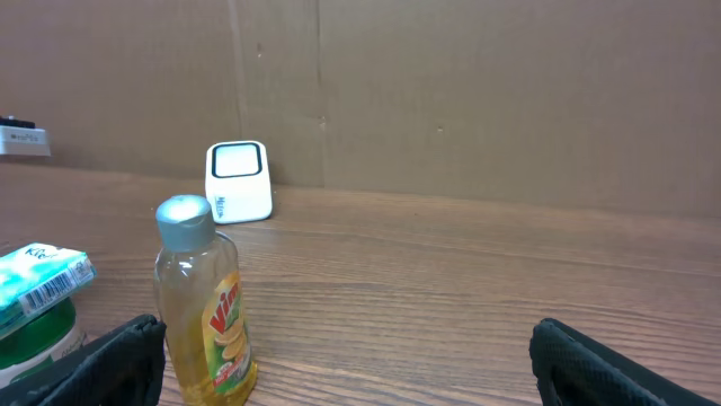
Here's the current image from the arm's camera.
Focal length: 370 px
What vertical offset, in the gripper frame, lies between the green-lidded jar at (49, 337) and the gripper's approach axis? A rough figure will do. down: 9 cm
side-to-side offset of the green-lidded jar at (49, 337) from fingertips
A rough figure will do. left: 19 cm
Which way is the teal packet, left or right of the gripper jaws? left
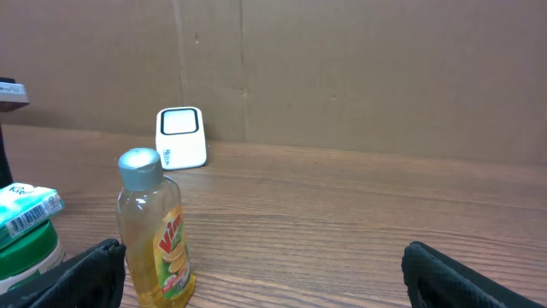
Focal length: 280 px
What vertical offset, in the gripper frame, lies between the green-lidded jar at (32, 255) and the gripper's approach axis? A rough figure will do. down: 9 cm
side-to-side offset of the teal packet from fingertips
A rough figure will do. left: 19 cm
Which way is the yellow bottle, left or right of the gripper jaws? left
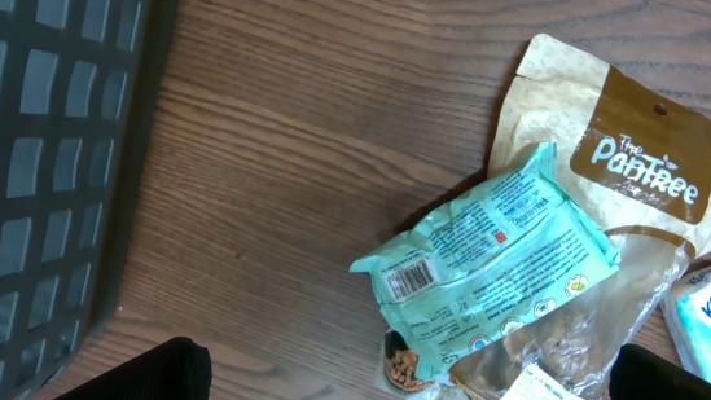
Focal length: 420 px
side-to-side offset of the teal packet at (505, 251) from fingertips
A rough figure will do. right: 5 cm
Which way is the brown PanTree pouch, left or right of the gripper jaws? right
